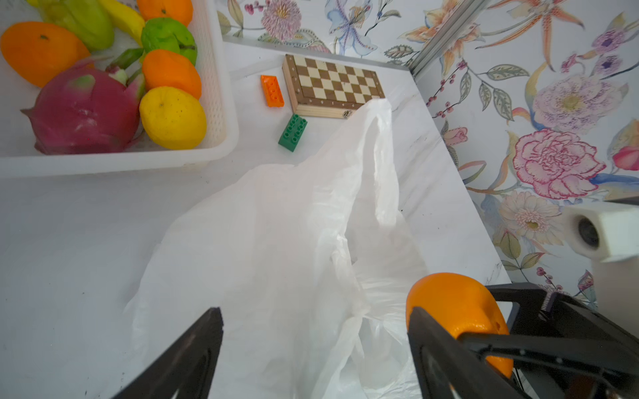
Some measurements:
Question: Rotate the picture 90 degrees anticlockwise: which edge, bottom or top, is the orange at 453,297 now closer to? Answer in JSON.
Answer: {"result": "top"}

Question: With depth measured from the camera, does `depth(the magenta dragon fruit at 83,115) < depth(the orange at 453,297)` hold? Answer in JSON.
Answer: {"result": "no"}

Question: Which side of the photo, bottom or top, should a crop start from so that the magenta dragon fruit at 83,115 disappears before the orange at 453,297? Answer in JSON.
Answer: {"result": "top"}

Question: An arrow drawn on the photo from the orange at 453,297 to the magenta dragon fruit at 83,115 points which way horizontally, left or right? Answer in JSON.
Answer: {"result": "left"}

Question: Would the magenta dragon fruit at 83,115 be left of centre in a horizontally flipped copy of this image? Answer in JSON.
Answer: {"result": "no"}

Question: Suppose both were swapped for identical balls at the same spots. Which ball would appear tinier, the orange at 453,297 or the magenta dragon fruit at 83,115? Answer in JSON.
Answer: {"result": "the magenta dragon fruit"}

